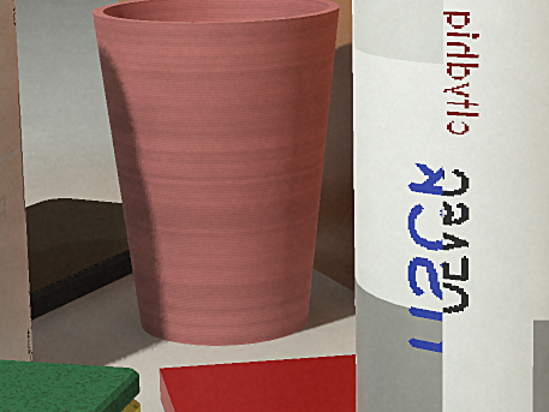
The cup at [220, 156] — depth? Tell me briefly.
The z-distance from the camera to the cup at [220, 156] is 495 millimetres.

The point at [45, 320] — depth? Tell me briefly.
The z-distance from the camera to the point at [45, 320] is 543 millimetres.

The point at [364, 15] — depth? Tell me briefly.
The z-distance from the camera to the point at [364, 15] is 347 millimetres.

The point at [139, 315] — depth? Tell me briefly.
The z-distance from the camera to the point at [139, 315] is 533 millimetres.

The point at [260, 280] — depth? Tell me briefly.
The z-distance from the camera to the point at [260, 280] is 510 millimetres.

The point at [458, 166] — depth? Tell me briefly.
The z-distance from the camera to the point at [458, 166] is 335 millimetres.

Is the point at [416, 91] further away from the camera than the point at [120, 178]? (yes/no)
no

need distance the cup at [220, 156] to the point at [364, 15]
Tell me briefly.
A string stretched from the cup at [220, 156] to the point at [364, 15] would measure 153 millimetres.

